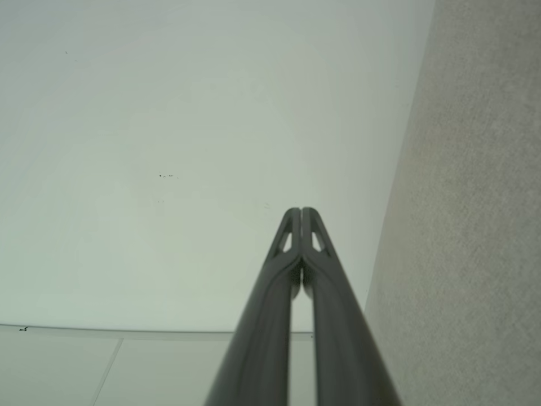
camera-nearest of pixel x=3, y=84 and pixel x=449, y=87: pixel x=449, y=87
pixel x=259, y=136 depth estimate (cm): 62.7
camera depth of pixel x=118, y=91 (cm): 59.5
distance from camera to pixel x=439, y=161 (cm): 25.5
pixel x=307, y=74 depth (cm): 53.9
dist pixel x=259, y=136 to pixel x=449, y=87 (cm): 43.6
